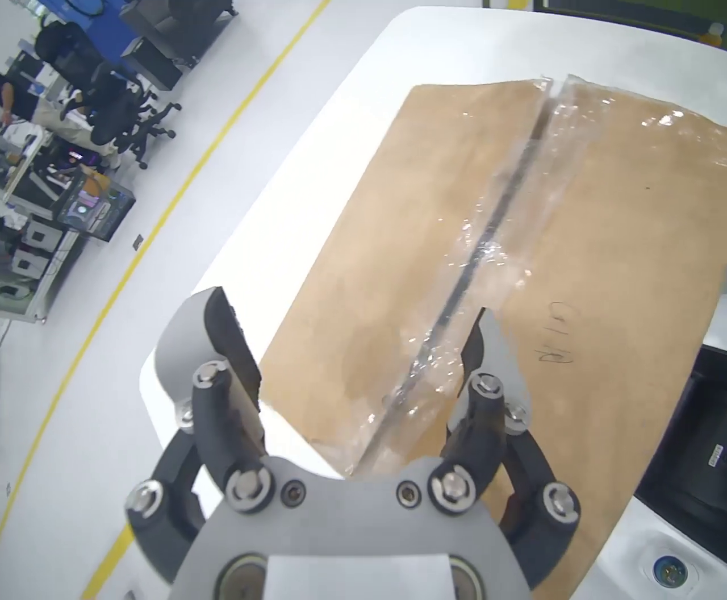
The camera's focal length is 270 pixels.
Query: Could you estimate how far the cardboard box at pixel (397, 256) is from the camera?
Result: 20.0 cm
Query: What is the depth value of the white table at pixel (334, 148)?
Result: 49.8 cm
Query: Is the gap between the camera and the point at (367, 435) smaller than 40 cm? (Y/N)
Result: Y
